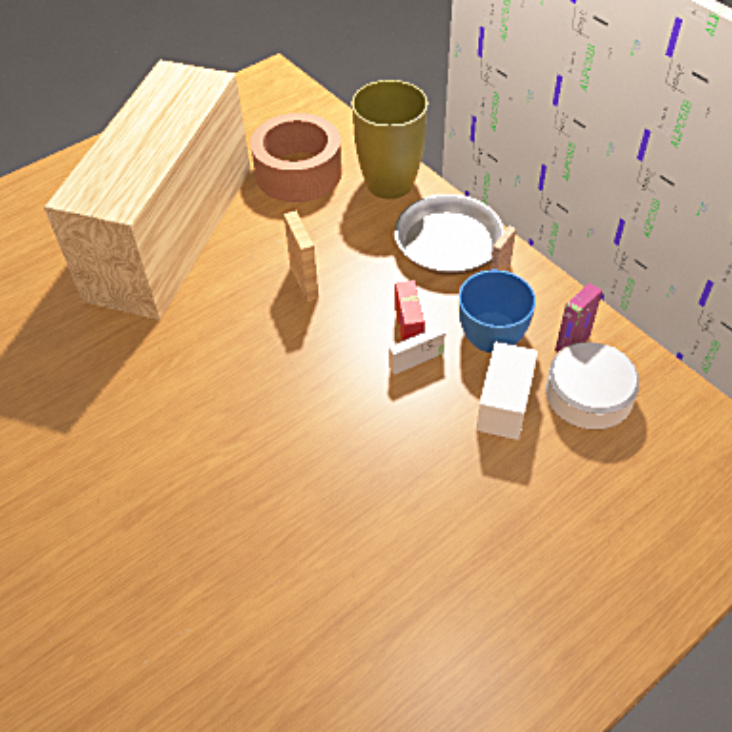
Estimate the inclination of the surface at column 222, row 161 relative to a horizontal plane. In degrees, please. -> 90°.
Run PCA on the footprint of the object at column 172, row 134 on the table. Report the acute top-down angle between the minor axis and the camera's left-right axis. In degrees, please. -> 19°.
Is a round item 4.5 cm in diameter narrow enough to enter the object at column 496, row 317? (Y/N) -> Y.
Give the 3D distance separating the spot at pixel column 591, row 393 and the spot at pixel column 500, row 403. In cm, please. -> 8.9 cm.
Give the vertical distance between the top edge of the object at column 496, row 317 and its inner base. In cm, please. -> 5.1 cm.
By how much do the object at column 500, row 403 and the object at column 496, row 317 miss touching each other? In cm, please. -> 1.0 cm.
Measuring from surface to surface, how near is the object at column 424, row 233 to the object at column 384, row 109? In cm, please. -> 2.8 cm.
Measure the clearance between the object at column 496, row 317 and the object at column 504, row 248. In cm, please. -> 3.0 cm.
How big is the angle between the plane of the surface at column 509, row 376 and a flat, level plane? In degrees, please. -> 0°.
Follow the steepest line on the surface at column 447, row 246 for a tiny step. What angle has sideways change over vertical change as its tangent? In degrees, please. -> 90°.
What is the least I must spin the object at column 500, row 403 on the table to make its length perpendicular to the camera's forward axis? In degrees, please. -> 74°.
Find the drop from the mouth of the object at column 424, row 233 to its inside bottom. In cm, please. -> 1.7 cm.
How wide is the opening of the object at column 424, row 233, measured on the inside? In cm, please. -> 11.5 cm.
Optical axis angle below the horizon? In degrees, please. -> 52°.
